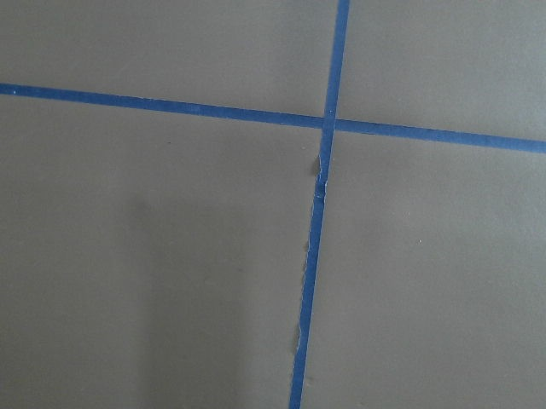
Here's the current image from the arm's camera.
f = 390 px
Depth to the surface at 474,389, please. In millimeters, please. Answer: The camera is 346 millimeters from the surface at 474,389.
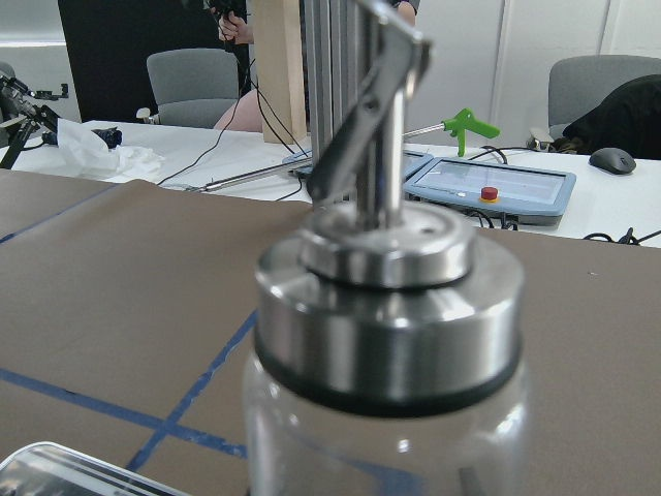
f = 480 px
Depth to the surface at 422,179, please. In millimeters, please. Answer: The camera is 980 millimeters from the surface at 422,179.
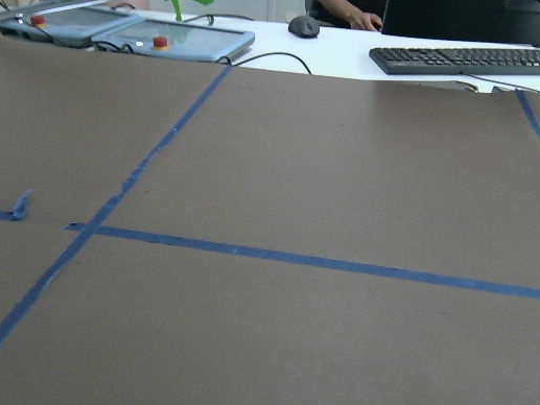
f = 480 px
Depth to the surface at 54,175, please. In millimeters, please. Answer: The camera is 435 millimeters from the surface at 54,175.
